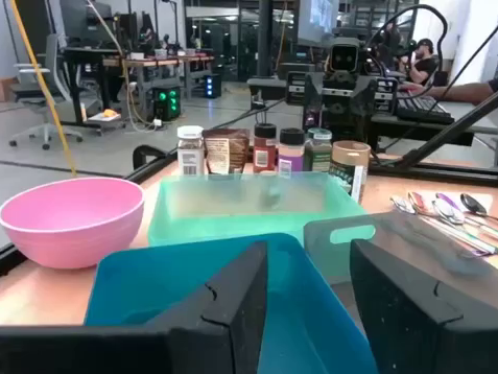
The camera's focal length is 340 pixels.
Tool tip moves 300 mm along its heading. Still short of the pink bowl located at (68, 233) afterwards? No
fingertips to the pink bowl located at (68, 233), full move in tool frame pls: Left: 213 mm, down: 96 mm and forward: 198 mm
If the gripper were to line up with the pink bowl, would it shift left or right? Left
